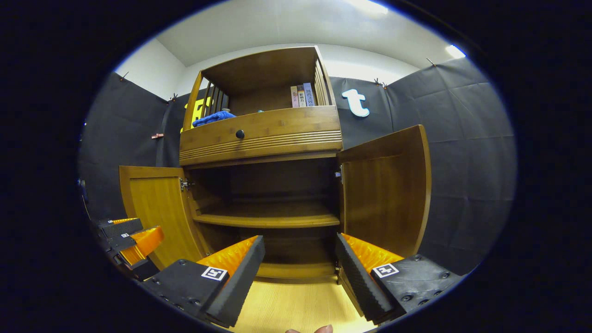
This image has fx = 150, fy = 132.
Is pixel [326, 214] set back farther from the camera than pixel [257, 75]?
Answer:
no
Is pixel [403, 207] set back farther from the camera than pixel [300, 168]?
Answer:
no
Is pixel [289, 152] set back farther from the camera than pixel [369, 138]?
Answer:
no
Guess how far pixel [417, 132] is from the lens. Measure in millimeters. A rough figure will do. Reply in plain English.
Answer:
The camera sees pixel [417, 132] at a depth of 114 mm.
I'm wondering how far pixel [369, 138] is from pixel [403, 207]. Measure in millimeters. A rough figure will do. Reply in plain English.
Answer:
The distance separating pixel [403, 207] and pixel [369, 138] is roughly 969 mm.
